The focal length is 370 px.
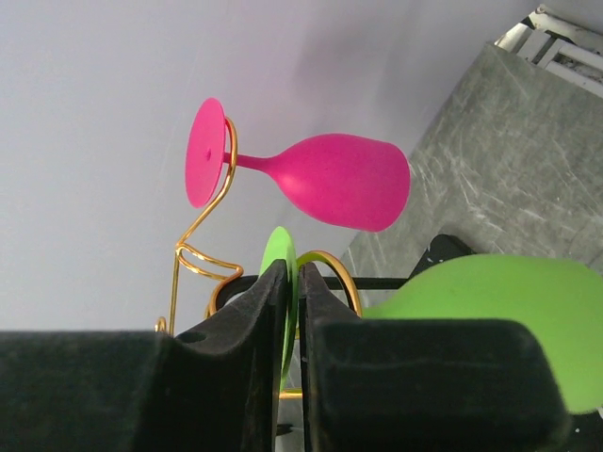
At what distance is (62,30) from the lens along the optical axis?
10.36 inches

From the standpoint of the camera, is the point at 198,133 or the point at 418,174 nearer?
the point at 198,133

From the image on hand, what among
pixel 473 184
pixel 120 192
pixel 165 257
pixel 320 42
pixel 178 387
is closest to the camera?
pixel 178 387

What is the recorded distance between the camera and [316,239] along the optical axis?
53.4 centimetres

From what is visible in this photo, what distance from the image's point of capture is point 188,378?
3.4 centimetres

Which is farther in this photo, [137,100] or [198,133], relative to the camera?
[137,100]

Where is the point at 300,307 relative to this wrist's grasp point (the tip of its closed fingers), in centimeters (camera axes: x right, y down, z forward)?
(0.1, 0.5, -5.2)

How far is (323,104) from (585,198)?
0.846 feet

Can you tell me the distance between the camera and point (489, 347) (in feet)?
0.108

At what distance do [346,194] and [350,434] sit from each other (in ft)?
0.864

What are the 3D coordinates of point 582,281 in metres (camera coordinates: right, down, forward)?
(0.117, 0.025, 0.157)

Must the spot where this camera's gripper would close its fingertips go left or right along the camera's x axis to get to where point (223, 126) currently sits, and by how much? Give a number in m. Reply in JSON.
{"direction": "left", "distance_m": 0.049}

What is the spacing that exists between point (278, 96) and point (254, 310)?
0.310 m

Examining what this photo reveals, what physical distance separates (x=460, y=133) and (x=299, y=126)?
0.621ft

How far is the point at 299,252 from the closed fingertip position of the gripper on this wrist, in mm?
393

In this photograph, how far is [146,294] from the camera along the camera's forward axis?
48.1 cm

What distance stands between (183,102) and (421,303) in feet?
0.908

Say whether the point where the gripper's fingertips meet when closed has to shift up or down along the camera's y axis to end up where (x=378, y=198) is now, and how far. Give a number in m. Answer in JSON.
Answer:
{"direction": "up", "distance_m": 0.037}

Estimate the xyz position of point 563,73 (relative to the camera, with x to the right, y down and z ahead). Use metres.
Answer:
(0.246, -0.144, 0.354)

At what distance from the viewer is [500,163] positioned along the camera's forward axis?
0.385m

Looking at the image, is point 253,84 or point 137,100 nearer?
point 137,100

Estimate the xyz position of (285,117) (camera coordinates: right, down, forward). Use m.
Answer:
(-0.024, -0.110, 0.383)

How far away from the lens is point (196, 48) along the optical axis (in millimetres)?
306

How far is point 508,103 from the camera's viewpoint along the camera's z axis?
0.385m

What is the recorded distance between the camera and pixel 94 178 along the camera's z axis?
350mm

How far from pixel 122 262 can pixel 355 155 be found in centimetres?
30.7

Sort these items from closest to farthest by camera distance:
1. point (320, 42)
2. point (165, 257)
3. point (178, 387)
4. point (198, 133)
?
point (178, 387) → point (198, 133) → point (320, 42) → point (165, 257)
